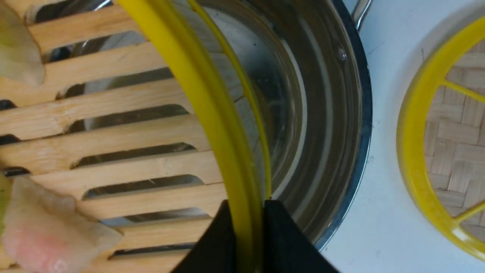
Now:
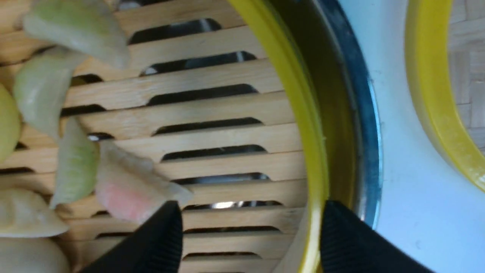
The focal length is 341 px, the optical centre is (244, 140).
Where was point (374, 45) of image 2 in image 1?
[380, 102]
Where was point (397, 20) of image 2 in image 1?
[398, 91]
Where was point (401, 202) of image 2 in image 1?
[372, 214]
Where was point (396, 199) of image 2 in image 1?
[369, 211]
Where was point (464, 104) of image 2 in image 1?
[429, 156]
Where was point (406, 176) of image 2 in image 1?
[380, 197]
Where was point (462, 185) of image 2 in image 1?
[417, 215]
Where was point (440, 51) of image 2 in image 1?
[421, 118]
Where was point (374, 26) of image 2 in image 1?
[383, 90]
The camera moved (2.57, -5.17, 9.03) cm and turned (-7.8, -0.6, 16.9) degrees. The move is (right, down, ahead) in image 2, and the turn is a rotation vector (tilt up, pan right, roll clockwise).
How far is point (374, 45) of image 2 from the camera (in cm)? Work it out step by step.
Match in image 1: (380, 102)
Lens distortion: small
With the camera's turn undone = (380, 102) rotated by (7.8, 0.6, -16.9) degrees = (364, 14)
Shift in y = 14 - 45 = -31 px
Pixels from centre = 14 - 140 = -126 px
Depth = (focal length · move down - pixels from centre · move ahead) / shift = (341 · (-5.17) - (-126) · 9.03) / (-31) = (-1762.97 - (-1137.78)) / (-31) = -625.19 / (-31) = 20.2 cm
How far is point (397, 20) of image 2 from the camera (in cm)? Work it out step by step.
Match in image 1: (398, 91)
Lens distortion: small
With the camera's turn undone = (398, 91) rotated by (7.8, 0.6, -16.9) degrees = (380, -3)
Shift in y = -3 - 20 = -23 px
Pixels from centre = -3 - 140 = -143 px
Depth = (focal length · move down - pixels from centre · move ahead) / shift = (341 · (-5.17) - (-143) · 9.03) / (-23) = (-1762.97 - (-1291.29)) / (-23) = -471.68 / (-23) = 20.5 cm
